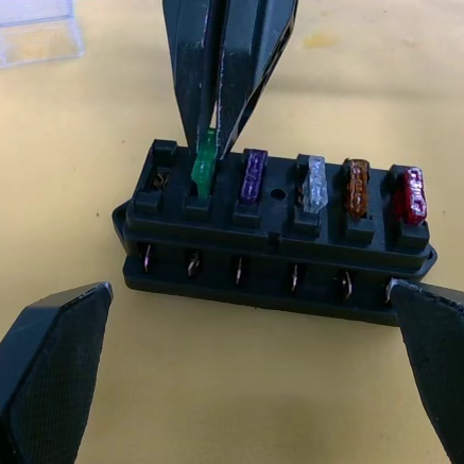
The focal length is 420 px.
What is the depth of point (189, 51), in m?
0.11
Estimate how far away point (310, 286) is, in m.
0.14
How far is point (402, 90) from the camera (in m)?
0.21
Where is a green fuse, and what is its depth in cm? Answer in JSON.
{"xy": [203, 166], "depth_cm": 12.1}
